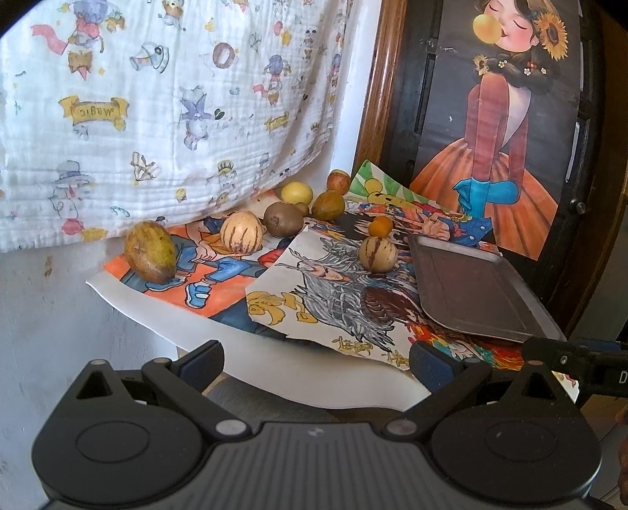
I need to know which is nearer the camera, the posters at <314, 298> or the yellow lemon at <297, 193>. the posters
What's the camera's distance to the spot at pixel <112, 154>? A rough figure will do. 8 inches
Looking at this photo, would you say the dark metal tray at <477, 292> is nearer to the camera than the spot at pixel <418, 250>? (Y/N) Y
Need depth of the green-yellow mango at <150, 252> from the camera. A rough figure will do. 9 inches
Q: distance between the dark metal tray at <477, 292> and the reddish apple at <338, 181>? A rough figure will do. 19 inches
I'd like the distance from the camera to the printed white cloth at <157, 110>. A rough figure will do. 9 inches
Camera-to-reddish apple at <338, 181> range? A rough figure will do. 29 inches
